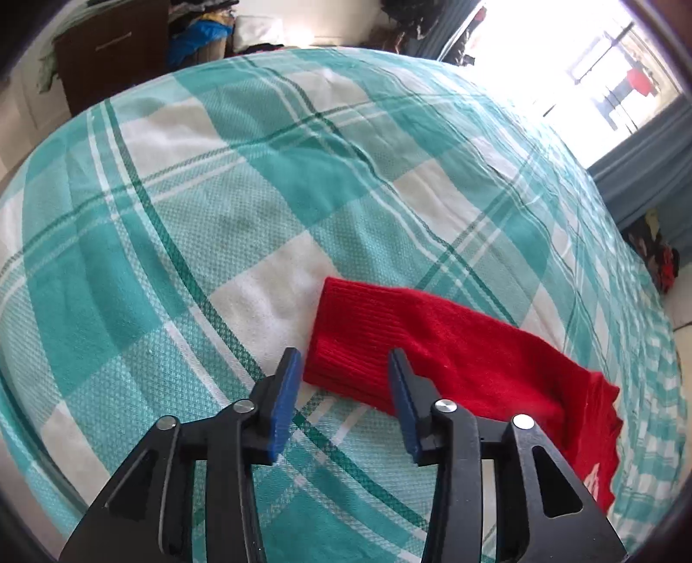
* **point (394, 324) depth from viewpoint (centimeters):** 14.7
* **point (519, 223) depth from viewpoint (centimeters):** 25.3
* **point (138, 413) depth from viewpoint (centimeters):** 8.1
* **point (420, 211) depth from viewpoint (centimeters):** 21.2
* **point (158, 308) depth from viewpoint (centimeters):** 10.9
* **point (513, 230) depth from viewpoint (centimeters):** 24.4
